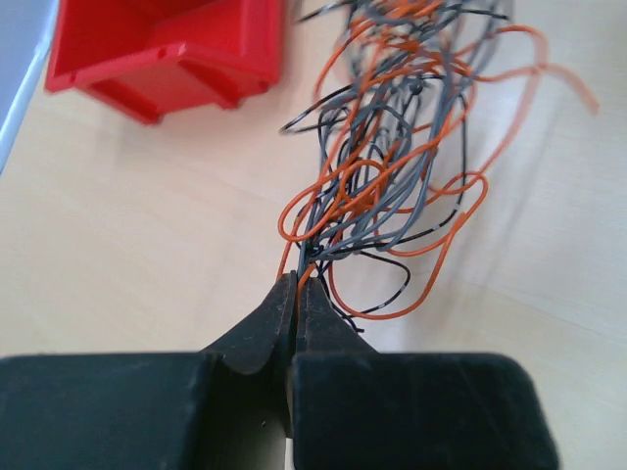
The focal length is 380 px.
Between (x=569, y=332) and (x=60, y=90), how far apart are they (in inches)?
15.03

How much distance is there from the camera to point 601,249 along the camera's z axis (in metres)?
0.20

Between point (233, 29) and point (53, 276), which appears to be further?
point (53, 276)

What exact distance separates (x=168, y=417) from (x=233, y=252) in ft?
0.88

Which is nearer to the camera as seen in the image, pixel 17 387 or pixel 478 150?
pixel 17 387

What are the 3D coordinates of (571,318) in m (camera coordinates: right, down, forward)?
(0.134, 0.041, 0.199)

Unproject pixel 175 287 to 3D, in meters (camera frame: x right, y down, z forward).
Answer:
(-0.115, 0.038, 0.314)

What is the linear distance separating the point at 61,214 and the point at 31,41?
0.797 ft

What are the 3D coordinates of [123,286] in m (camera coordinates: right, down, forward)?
(-0.171, 0.041, 0.339)

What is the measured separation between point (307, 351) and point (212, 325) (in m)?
0.23

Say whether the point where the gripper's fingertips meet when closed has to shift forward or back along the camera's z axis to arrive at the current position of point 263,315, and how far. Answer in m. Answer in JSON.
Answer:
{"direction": "back", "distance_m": 0.049}

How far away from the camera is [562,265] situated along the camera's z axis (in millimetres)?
204

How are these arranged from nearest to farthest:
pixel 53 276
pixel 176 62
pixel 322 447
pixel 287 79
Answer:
pixel 322 447
pixel 176 62
pixel 287 79
pixel 53 276

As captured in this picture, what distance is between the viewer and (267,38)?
271mm

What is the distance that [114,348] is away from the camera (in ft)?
1.09

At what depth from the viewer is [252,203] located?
294mm

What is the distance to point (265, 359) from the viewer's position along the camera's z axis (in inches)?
2.74

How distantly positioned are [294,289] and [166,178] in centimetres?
25.6

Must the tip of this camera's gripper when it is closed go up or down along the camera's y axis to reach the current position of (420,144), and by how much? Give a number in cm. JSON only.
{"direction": "up", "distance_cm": 7.8}

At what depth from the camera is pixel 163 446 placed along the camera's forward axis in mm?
29

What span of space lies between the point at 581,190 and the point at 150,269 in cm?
31.6

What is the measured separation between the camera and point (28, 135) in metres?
0.44

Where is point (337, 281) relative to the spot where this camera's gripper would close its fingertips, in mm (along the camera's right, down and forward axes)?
(20, 11, 106)

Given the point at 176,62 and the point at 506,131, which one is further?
the point at 176,62

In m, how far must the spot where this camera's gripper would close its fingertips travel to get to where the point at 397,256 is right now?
0.11

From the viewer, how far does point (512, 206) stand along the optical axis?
21.8 cm

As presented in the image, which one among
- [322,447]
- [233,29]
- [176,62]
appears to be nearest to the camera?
[322,447]
